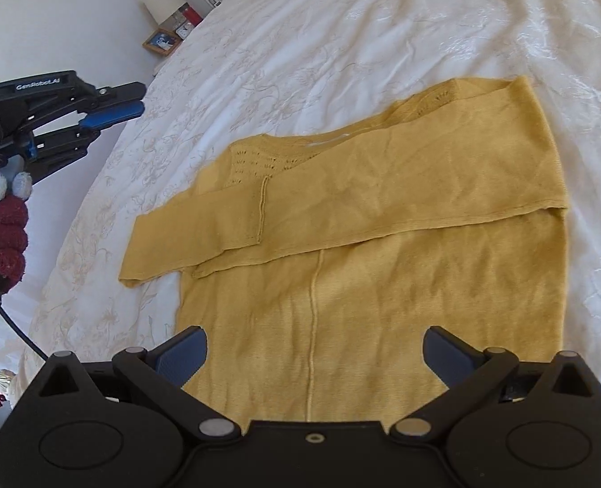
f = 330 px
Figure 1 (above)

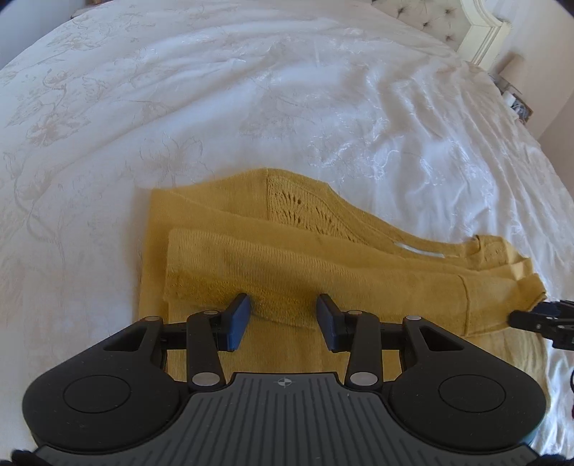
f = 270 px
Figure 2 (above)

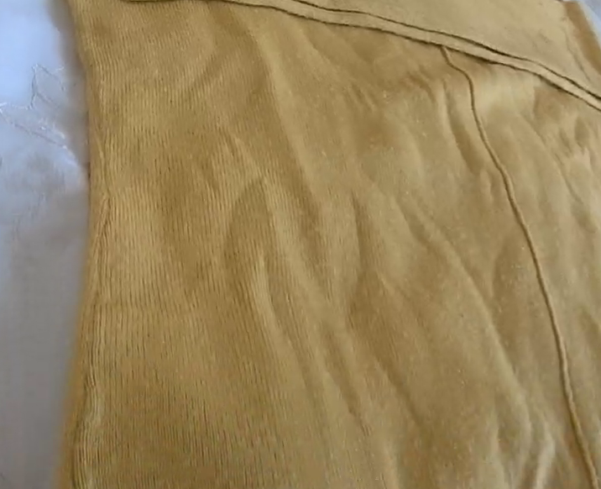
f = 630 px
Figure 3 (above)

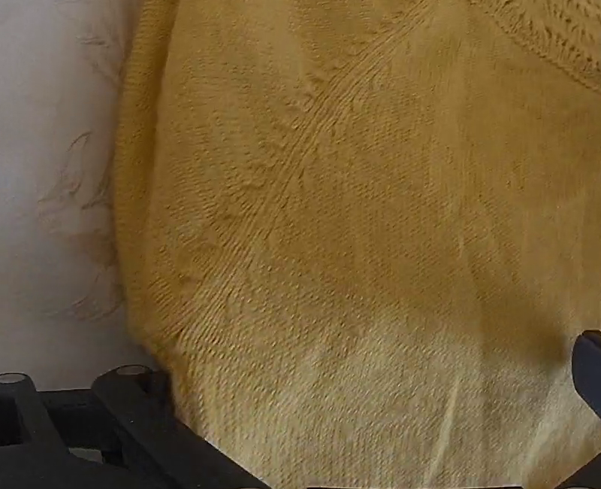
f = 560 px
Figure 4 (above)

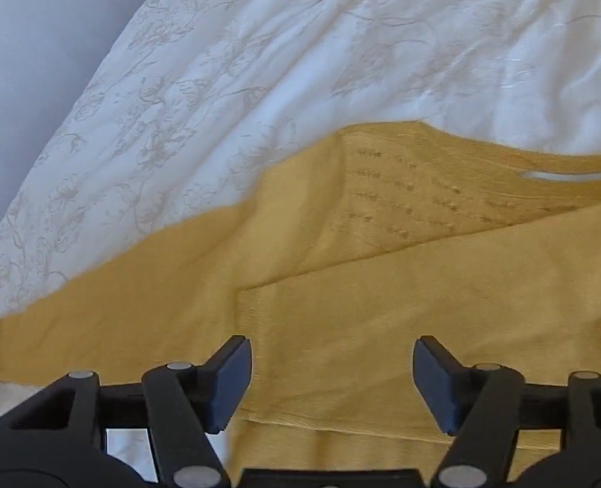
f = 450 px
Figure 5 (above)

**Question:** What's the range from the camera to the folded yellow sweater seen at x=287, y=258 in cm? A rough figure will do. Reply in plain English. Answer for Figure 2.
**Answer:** Looks like 16 cm.

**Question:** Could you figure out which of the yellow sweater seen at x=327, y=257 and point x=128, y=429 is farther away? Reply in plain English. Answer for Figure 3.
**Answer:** Looks like the yellow sweater seen at x=327, y=257.

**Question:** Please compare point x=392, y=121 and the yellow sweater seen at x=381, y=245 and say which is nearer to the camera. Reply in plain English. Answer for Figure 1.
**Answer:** It looks like the yellow sweater seen at x=381, y=245 is nearer.

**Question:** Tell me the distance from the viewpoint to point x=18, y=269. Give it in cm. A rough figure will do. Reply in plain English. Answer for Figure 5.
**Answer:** It's about 52 cm away.

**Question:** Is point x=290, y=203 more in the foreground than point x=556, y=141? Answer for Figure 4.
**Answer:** yes

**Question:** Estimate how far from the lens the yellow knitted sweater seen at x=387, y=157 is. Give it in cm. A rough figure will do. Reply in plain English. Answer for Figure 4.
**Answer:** Close to 13 cm.

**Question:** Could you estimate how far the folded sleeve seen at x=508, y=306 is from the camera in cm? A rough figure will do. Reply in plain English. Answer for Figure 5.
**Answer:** Somewhere near 20 cm.

